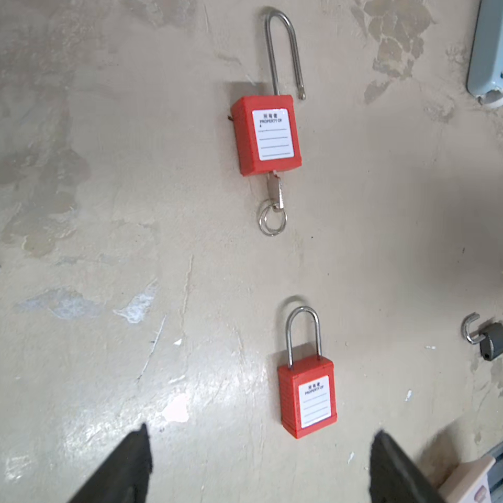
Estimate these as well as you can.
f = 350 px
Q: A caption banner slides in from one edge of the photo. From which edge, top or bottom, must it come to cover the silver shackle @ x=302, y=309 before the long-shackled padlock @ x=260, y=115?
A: Bottom.
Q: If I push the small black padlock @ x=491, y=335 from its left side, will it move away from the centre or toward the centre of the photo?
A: Away from the centre.
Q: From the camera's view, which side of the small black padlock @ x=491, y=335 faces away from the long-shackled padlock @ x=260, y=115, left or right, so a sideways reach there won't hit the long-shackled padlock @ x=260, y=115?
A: Right.
